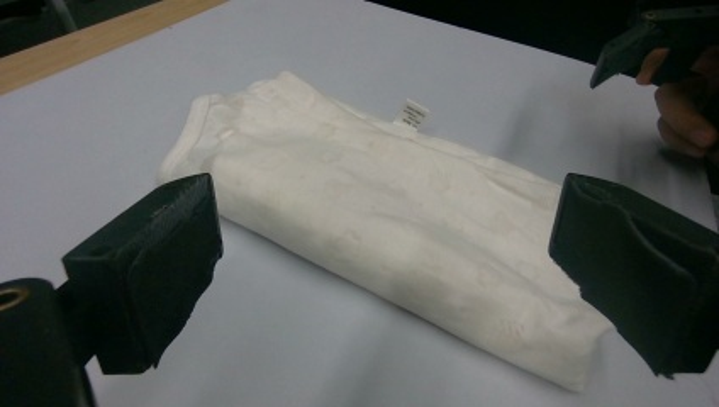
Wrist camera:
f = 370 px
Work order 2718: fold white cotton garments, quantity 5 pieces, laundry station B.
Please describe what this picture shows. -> A folded white fabric item with a small tag lies on a pale tabletop between two dark gripper jaws, with part of a hand visible at the right edge.
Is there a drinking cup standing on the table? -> No, there is not.
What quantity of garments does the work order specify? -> 5 pieces
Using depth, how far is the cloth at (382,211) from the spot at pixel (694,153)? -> 0.244 m
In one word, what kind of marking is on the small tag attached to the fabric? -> Text
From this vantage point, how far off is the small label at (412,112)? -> 0.282 m
